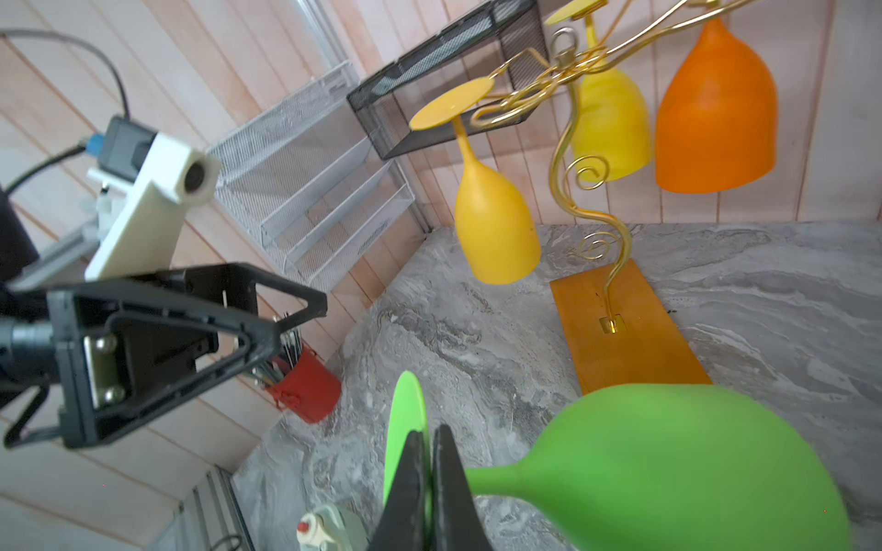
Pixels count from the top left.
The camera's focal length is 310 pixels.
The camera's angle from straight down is 57°.
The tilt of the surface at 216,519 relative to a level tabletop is 0°.
